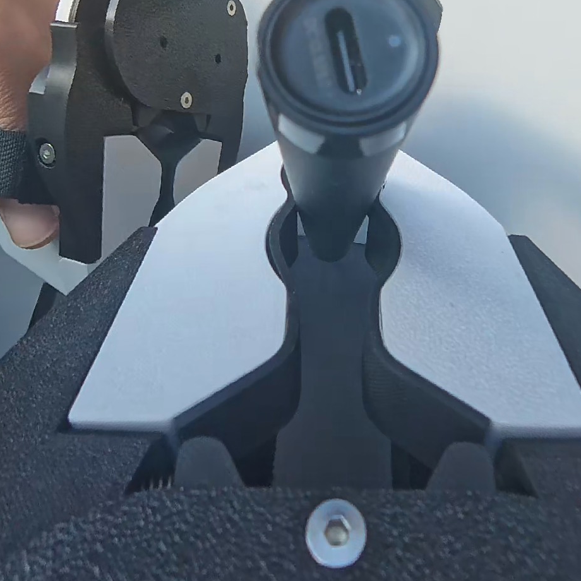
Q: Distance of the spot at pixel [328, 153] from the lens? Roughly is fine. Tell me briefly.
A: Approximately 5 cm.
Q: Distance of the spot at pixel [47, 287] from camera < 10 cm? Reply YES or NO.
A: NO
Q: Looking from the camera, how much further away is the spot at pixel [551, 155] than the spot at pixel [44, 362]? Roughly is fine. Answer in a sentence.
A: The gap is 17 cm.
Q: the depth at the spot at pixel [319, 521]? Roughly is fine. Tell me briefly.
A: Maybe 6 cm.
